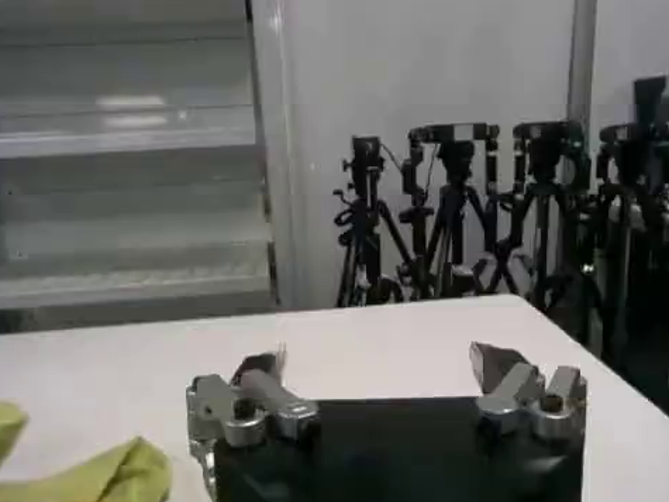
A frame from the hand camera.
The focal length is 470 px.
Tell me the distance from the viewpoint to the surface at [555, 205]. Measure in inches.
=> Approximately 53.5 in.
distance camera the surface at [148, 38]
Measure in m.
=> It's roughly 1.479 m from the lens.
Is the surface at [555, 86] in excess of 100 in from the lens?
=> No
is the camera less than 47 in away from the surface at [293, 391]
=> Yes
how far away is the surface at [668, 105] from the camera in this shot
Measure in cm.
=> Estimated at 144.8 cm.
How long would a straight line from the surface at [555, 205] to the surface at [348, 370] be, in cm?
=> Estimated: 105.3 cm.
